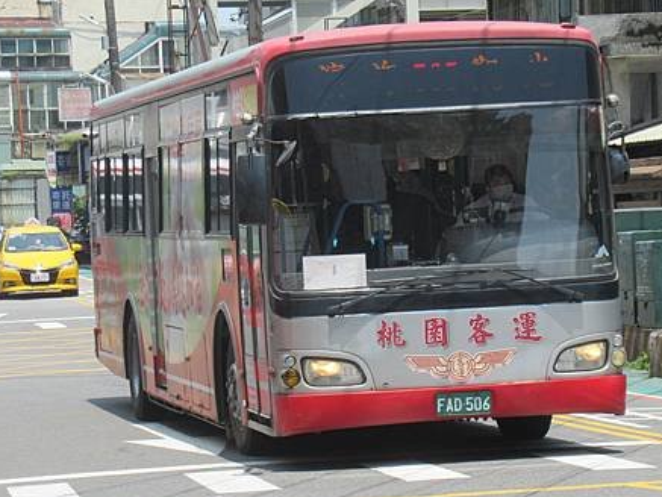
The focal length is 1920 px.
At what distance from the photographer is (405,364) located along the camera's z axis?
12800 millimetres

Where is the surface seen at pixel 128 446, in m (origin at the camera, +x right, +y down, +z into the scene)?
(-1.65, 1.61, 15.67)

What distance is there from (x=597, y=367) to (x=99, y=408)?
7.65 meters

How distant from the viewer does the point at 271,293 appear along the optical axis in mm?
12867

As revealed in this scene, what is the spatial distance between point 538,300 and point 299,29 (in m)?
47.7

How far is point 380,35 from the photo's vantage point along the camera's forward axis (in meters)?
13.0

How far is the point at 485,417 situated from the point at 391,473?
78 cm

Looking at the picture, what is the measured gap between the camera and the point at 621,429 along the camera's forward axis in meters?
15.3

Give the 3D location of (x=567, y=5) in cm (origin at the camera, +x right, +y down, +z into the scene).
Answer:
(427, -439, 3470)

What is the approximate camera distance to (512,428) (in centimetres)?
1455

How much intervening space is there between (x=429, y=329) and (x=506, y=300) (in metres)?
0.56

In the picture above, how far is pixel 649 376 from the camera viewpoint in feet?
65.8

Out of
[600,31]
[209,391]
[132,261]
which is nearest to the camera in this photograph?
[209,391]

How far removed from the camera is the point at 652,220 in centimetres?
2188

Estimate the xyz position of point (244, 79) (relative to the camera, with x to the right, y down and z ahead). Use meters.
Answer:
(-0.61, -1.19, 13.54)

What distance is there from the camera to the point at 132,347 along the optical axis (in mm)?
18734

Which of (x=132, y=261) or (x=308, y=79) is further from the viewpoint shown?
(x=132, y=261)

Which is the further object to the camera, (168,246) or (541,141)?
(168,246)

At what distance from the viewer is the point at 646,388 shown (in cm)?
1912

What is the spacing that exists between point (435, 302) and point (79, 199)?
5641 cm

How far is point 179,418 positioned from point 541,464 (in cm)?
620

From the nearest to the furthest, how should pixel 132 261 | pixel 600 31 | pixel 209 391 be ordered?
1. pixel 209 391
2. pixel 132 261
3. pixel 600 31

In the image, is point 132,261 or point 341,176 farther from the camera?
point 132,261
